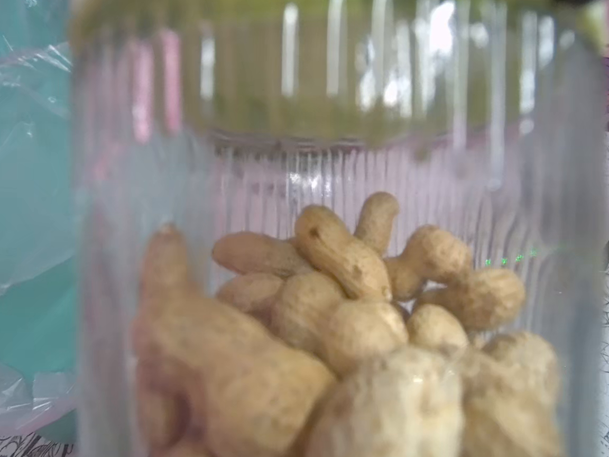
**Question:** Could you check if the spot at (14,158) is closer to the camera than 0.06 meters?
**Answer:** No

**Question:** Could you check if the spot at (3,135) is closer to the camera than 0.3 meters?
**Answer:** Yes

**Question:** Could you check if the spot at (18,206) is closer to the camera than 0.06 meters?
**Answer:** No

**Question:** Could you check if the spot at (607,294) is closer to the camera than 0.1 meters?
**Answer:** No

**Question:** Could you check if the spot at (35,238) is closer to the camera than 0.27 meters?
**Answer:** Yes

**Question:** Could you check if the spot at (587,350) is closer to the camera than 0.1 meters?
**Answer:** No

